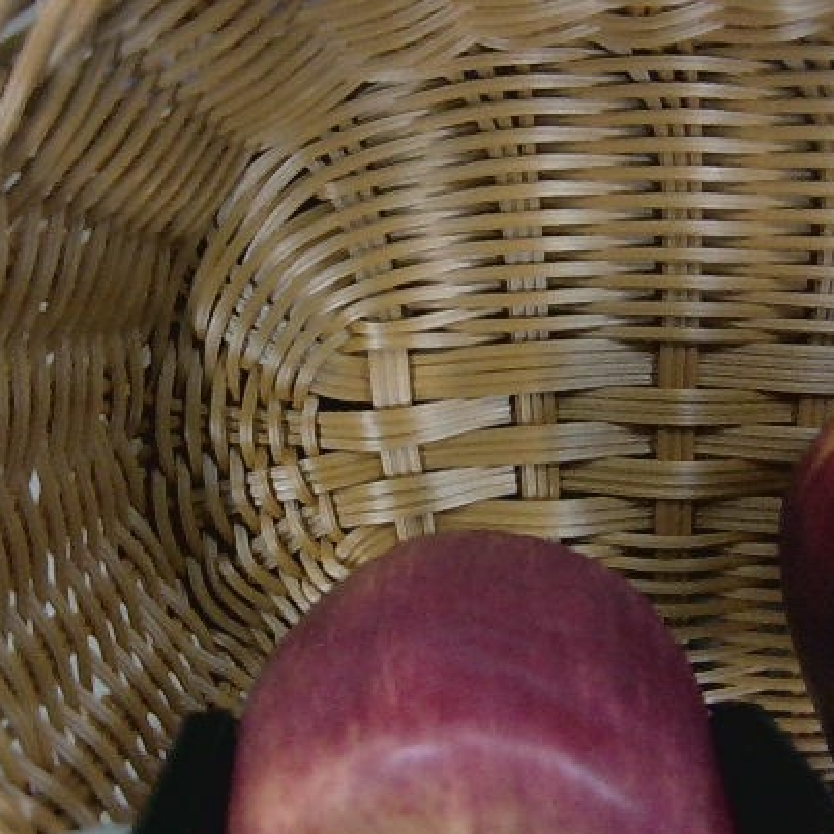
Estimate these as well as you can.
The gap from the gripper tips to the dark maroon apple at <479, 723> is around 5.5 cm.
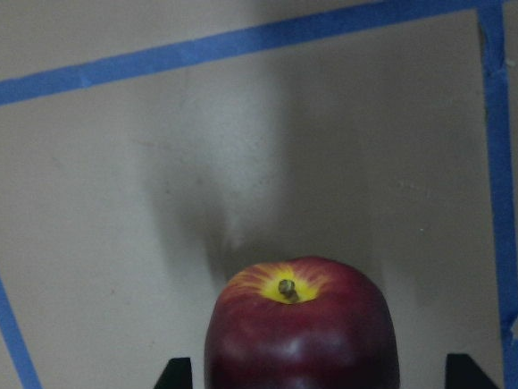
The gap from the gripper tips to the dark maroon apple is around 3.0 cm.
